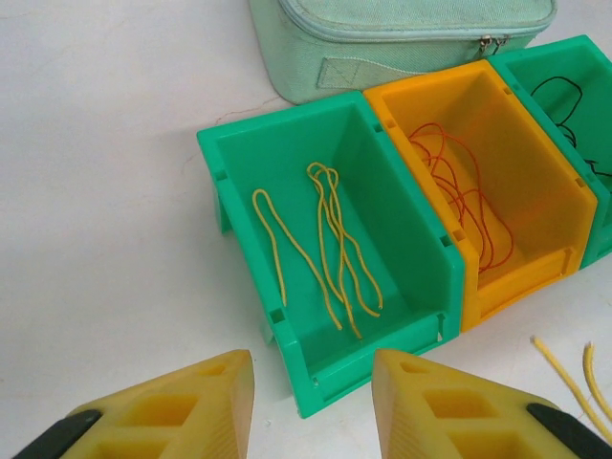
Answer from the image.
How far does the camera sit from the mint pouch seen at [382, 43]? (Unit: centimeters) Approx. 29.2 centimeters.
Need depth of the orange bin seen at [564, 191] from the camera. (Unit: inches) Approx. 10.7 inches.
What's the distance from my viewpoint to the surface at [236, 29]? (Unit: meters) Approx. 0.378 meters.
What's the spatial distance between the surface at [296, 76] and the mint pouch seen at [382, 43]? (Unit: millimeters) Approx. 75 millimeters.
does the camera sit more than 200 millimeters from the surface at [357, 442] Yes.
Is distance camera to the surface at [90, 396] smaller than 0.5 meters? Yes.
